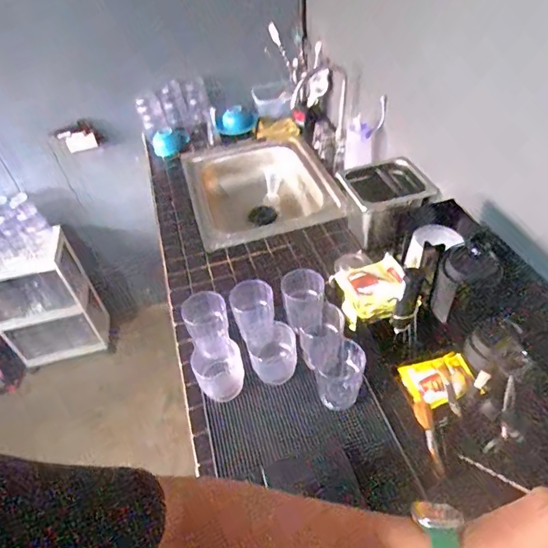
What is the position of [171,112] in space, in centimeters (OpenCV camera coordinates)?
(-36.4, -57.0, 151.6)

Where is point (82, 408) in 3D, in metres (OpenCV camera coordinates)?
(-0.941, 0.660, 2.108)

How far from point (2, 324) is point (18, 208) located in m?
0.52

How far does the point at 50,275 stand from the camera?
5.578ft

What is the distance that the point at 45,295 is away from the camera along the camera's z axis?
1.76 meters

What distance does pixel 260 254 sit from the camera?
3.540 feet

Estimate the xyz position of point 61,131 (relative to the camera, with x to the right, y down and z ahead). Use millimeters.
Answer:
(-753, -503, 1518)

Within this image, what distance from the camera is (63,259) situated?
1.72 m

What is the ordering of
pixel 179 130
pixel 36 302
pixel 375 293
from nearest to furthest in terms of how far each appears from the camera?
1. pixel 375 293
2. pixel 179 130
3. pixel 36 302

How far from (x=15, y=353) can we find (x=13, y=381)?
164 mm

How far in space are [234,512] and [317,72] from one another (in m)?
1.34

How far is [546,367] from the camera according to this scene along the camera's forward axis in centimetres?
65.8

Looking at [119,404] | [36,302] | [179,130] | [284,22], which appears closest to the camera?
[284,22]

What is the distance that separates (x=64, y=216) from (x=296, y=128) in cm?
111.9

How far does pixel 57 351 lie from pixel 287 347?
1.58 m

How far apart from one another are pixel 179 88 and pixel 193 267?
708 millimetres

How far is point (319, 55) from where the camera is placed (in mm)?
1424

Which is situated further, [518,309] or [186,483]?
[518,309]

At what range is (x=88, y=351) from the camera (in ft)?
6.64

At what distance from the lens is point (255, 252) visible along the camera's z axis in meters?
1.08

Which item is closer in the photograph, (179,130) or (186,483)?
(186,483)

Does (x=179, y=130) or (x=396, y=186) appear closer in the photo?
(x=396, y=186)

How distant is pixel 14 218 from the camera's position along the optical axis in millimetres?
1631
